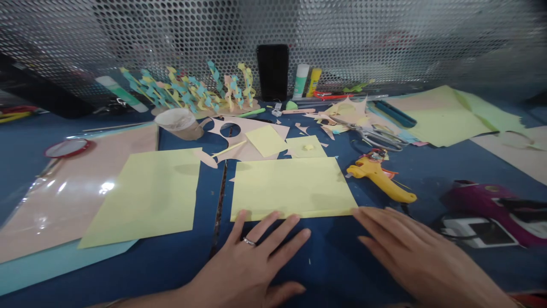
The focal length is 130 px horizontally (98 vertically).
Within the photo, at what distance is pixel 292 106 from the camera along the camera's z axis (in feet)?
1.286

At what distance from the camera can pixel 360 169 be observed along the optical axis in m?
0.247

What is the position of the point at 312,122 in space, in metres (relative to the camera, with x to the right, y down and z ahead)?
(0.099, -0.110, 0.359)

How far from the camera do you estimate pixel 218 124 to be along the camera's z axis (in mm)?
308

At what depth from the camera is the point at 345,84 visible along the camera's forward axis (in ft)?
1.410

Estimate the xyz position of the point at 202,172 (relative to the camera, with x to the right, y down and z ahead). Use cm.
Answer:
(-14.8, 5.1, 27.2)

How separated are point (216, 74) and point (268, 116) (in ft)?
0.641

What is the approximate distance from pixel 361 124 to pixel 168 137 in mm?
497

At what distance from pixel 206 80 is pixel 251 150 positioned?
11.47 inches

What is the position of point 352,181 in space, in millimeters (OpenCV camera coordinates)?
(144, 70, 254)

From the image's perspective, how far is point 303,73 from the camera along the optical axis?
13.89 inches

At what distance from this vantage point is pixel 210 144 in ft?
1.045

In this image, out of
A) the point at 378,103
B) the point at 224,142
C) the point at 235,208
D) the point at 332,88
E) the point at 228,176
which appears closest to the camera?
the point at 235,208

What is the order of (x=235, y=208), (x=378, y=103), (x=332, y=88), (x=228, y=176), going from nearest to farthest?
(x=235, y=208)
(x=228, y=176)
(x=378, y=103)
(x=332, y=88)

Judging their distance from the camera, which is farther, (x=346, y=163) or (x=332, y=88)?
(x=332, y=88)

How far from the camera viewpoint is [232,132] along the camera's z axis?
345 mm

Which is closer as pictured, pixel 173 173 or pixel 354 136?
pixel 173 173

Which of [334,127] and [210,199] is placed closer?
[210,199]

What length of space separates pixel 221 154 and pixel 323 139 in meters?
0.240

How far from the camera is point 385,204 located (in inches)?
8.99

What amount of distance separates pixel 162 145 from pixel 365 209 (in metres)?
0.444

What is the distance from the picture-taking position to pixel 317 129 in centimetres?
34.0

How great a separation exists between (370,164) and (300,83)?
33.4cm
